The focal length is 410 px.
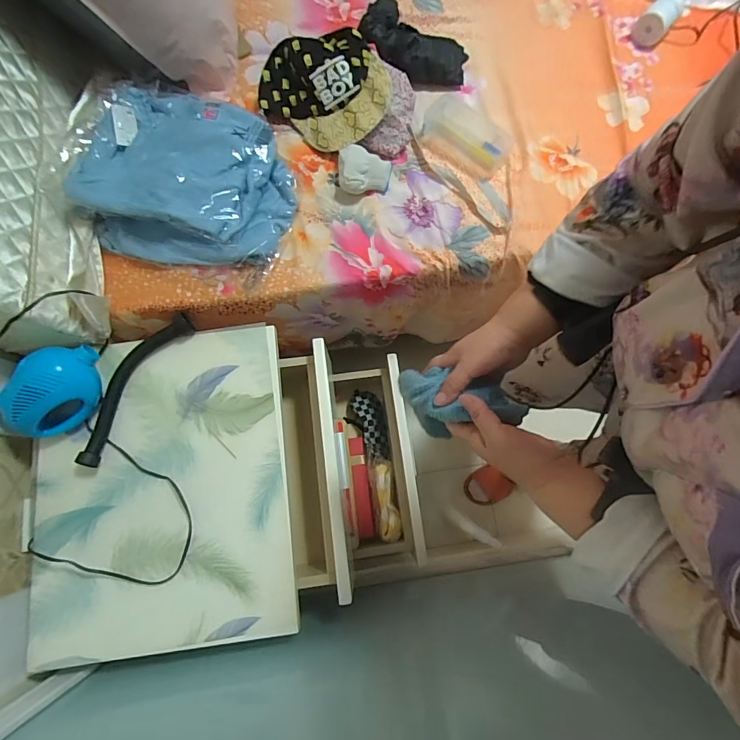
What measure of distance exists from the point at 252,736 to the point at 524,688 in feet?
1.906

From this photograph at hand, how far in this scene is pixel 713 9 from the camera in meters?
0.884

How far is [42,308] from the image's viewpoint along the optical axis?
24.88 inches

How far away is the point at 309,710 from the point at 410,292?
828 mm

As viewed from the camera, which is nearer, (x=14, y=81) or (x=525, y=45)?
(x=14, y=81)

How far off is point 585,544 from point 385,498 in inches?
24.15

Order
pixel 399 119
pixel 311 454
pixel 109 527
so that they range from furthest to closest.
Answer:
pixel 311 454
pixel 399 119
pixel 109 527

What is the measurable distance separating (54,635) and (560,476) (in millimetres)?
771

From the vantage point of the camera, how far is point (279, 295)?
0.735 meters

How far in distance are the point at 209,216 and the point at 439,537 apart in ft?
3.196

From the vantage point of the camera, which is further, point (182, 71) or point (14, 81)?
point (182, 71)

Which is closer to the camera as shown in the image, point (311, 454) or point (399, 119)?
point (399, 119)

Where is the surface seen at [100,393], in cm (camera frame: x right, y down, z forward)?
(-45.0, 3.9, 68.0)

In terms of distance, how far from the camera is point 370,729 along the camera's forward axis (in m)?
0.798

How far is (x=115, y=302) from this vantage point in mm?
693

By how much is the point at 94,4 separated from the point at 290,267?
501mm

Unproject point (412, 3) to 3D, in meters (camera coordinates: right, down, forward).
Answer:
(0.092, -0.788, 0.876)

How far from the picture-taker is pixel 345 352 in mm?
1034

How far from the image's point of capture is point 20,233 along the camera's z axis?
24.37 inches

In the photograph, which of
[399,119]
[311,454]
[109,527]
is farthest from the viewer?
[311,454]

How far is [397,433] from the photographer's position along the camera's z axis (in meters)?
0.968

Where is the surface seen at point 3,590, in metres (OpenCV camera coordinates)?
(-0.584, 0.351, 0.649)

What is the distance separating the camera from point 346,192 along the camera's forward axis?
2.517ft
